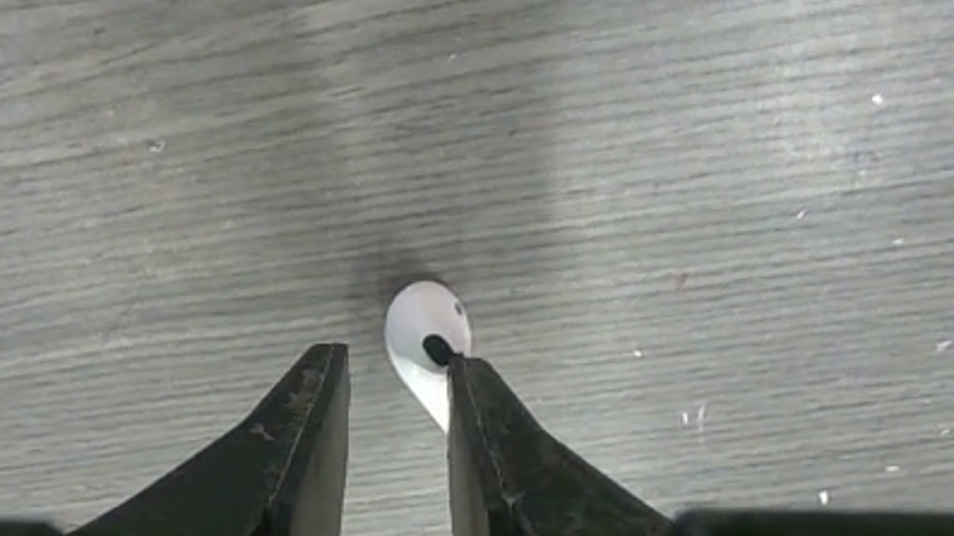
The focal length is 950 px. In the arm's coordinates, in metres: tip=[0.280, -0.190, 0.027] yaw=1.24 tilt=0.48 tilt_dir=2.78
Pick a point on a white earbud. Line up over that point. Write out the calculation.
White earbud: at (424, 323)
Where the gripper would land: (392, 337)
Gap right in the picture ≈ 0.005 m
Gap up in the picture ≈ 0.003 m
Picture right, in the arm's axes = (cos(yaw), sin(yaw)) = (cos(1.24), sin(1.24)) = (0.325, 0.946)
Picture up, in the arm's axes = (-sin(yaw), cos(yaw)) = (-0.946, 0.325)
Move = gap right · picture right + gap up · picture up = 0.005 · (0.325, 0.946) + 0.003 · (-0.946, 0.325) = (-0.001, 0.006) m
Target = tip + move = (0.280, -0.190) + (-0.001, 0.006) = (0.279, -0.184) m
Distance to move = √((-0.001)² + 0.006²) = 0.006 m
Lined up already (within 0.02 m)? 0.006 < 0.02, so yes
